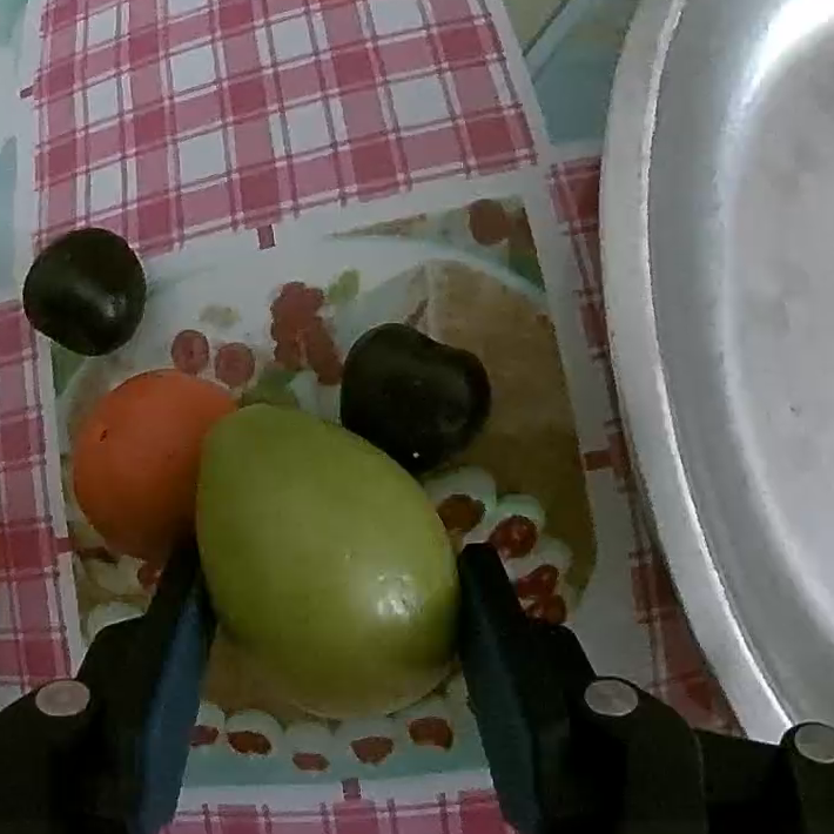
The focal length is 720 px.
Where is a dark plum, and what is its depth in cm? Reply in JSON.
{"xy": [416, 397], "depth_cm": 12.5}
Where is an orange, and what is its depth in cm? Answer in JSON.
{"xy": [143, 459], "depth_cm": 12.3}
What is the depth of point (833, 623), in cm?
11.1
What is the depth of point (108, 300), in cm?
14.4
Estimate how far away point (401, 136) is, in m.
0.153
